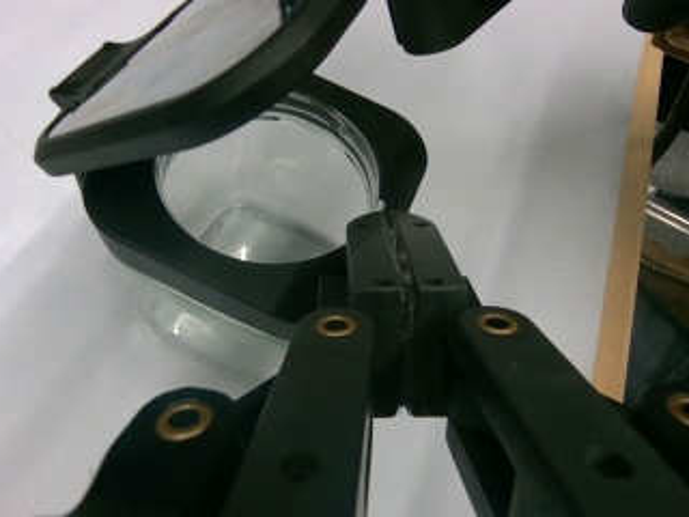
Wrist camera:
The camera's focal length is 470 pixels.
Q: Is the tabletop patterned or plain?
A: The tabletop is plain white with no pattern, only soft shadows.
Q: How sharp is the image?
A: The image is a bit soft and grainy, though the main objects are still clear.
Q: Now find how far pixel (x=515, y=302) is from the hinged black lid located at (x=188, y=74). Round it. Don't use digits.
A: Seventeen centimetres
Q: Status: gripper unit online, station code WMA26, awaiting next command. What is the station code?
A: WMA26
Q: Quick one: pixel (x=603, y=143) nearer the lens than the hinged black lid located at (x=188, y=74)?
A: No
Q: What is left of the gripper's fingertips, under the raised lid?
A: A clear jar with a black rim
